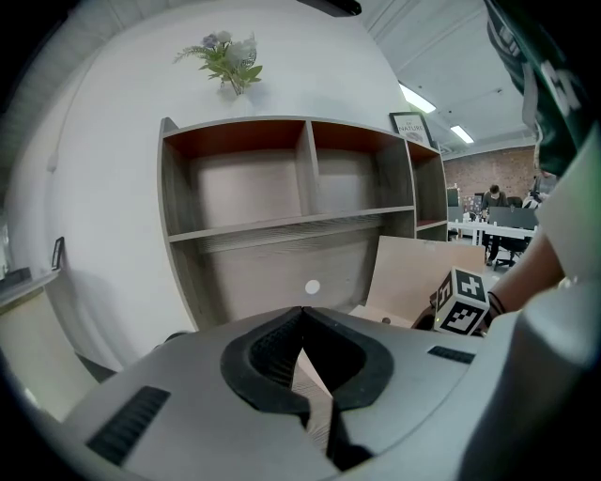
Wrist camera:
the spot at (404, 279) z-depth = 0.381 m.
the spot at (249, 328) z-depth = 0.072 m.
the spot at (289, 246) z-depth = 0.400 m.
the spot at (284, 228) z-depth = 0.380 m.
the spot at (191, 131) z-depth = 0.199 m.
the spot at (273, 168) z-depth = 0.372 m.
